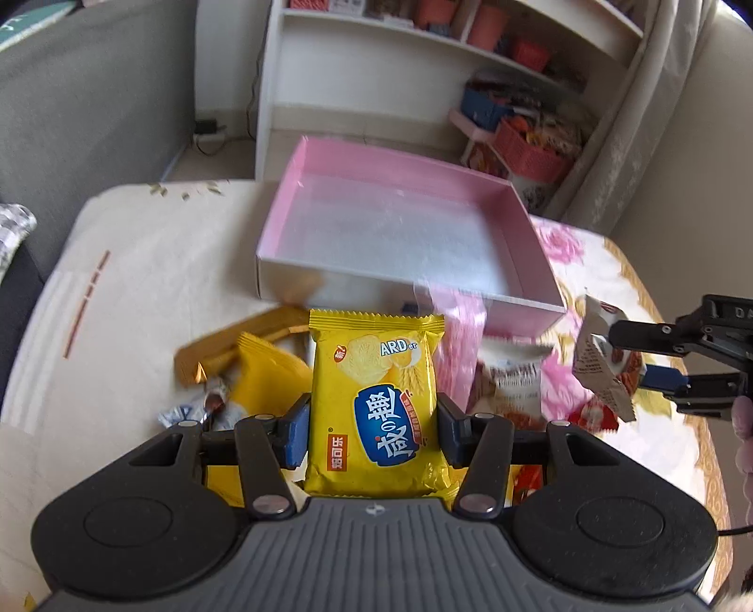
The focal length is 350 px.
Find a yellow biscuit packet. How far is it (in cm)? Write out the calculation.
Pixel: (373, 400)
Endpoints: (311, 402), (435, 406)
Apparent size = √((435 - 311)² + (406 - 402)²) = 124 px
True size ≈ 4.6 cm
Distance from the camera = focal length · true size / apparent size = 350 · 4.6 / 124 = 13.0 cm
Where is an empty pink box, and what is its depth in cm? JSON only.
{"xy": [400, 226], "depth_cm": 33.6}
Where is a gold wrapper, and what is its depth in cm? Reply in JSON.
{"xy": [230, 344], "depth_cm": 20.9}
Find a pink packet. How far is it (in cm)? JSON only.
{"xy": [459, 339], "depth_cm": 20.8}
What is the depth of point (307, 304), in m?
0.252
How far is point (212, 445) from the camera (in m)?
0.088
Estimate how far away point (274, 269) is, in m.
0.224
